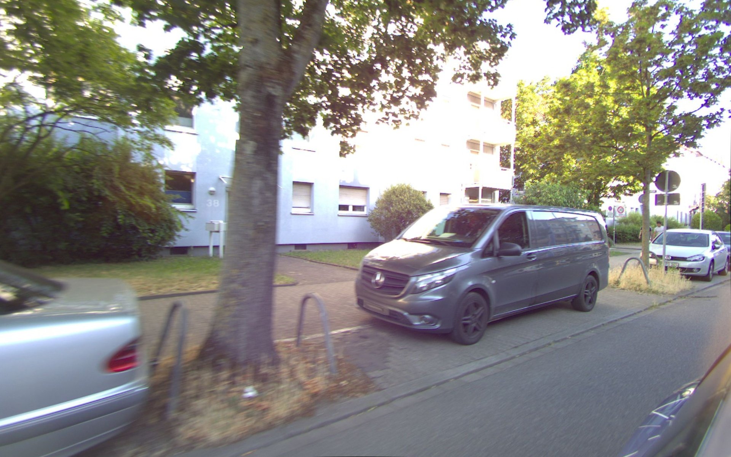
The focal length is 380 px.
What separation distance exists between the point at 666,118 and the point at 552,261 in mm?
8256

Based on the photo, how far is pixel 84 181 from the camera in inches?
390

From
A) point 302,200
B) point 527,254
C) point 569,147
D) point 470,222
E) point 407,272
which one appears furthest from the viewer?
point 302,200

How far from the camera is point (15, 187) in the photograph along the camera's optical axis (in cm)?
765

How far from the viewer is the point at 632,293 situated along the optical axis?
8.51 m

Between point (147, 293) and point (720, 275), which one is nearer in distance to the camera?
point (147, 293)

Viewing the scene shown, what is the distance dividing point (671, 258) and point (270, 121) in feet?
42.1

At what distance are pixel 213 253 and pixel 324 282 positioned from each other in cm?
763

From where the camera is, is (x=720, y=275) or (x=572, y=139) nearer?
(x=572, y=139)

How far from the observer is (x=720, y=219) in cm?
4922

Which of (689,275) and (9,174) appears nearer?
(9,174)

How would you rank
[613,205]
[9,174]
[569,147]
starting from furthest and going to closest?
[613,205]
[569,147]
[9,174]

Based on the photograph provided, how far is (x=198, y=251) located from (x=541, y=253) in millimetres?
12258

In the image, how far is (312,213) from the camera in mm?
16979

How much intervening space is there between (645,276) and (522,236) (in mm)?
5943

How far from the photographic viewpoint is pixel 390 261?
5090 millimetres

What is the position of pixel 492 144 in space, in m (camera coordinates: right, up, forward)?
(8.43, 4.87, 24.18)

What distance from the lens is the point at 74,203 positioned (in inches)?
377

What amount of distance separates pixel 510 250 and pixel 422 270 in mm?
1310

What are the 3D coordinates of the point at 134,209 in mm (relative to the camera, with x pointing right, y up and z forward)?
(-6254, 389, 10469)

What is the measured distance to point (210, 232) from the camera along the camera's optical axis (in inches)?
536

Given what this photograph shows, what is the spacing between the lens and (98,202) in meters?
10.0

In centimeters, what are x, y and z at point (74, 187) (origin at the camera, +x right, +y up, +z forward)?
(-715, 88, 946)
